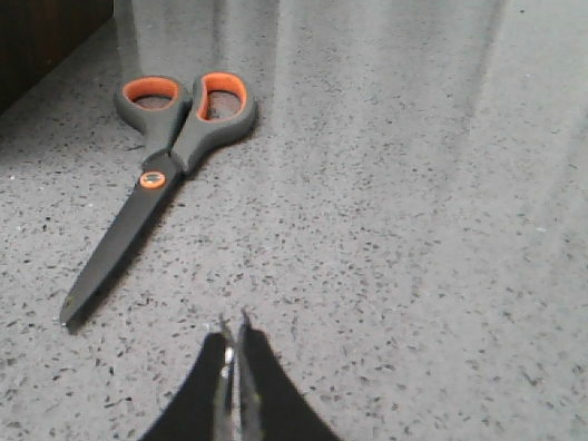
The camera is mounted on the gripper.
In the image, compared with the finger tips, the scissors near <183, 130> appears higher.
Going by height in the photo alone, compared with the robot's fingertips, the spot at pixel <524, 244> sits higher.
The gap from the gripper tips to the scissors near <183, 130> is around 170 millimetres.
